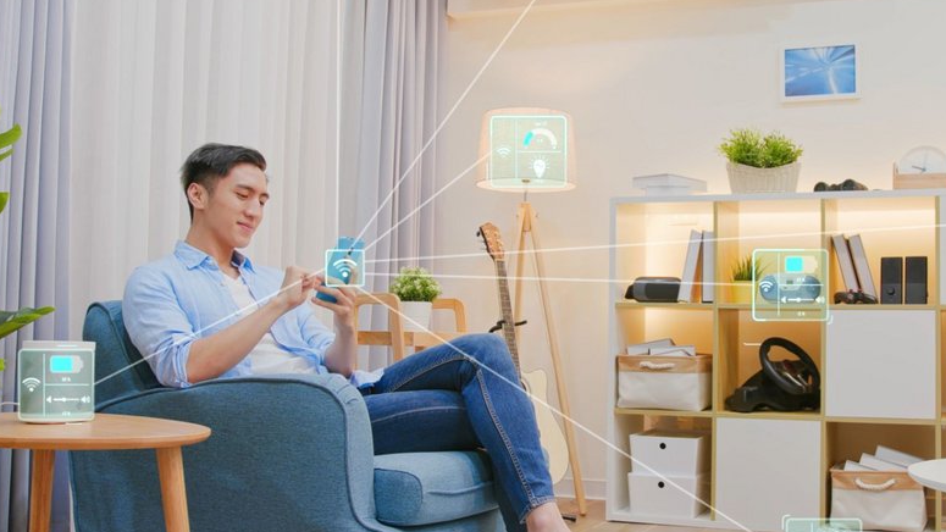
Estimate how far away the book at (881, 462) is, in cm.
357.3
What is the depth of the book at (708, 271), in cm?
381.8
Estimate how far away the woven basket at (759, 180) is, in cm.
382.0
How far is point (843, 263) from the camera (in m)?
3.713
